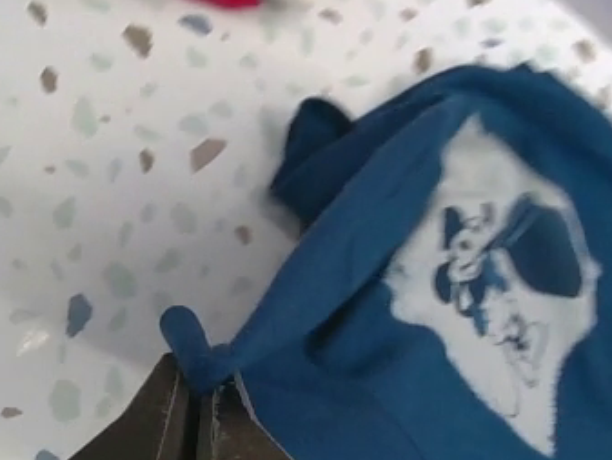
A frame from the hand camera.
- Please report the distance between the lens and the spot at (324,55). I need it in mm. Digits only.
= 457
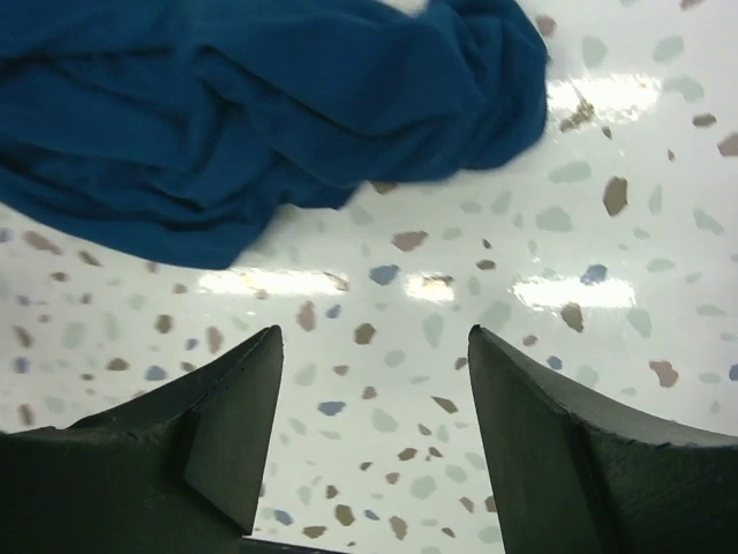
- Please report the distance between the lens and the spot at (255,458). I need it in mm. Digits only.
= 117
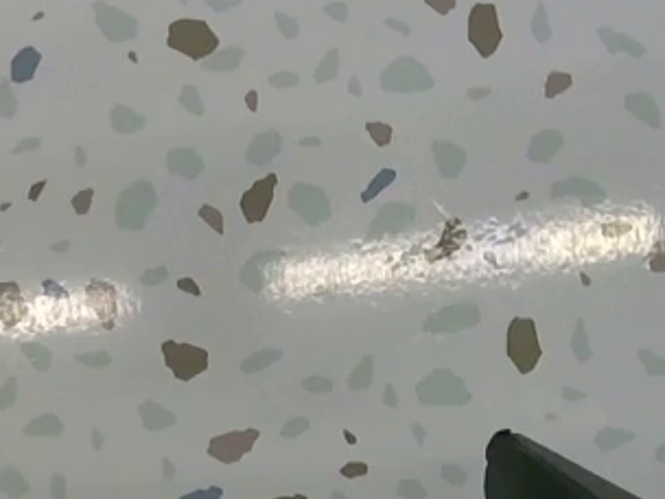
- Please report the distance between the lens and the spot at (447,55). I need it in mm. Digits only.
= 342
